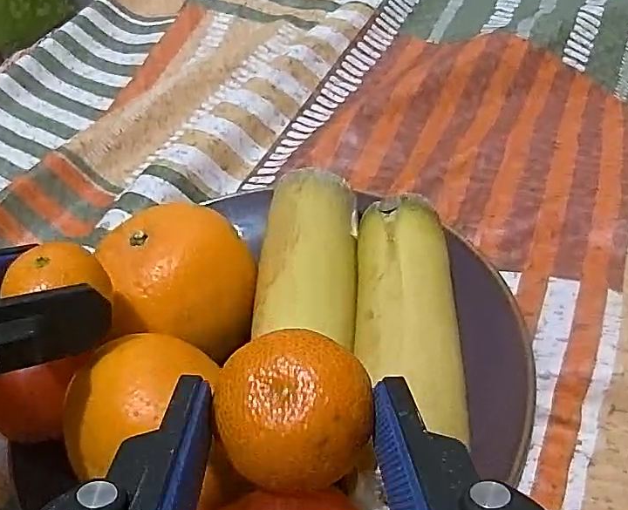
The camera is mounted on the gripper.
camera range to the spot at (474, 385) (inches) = 6
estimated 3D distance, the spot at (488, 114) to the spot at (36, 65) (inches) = 13
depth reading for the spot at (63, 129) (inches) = 14
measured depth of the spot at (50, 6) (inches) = 54
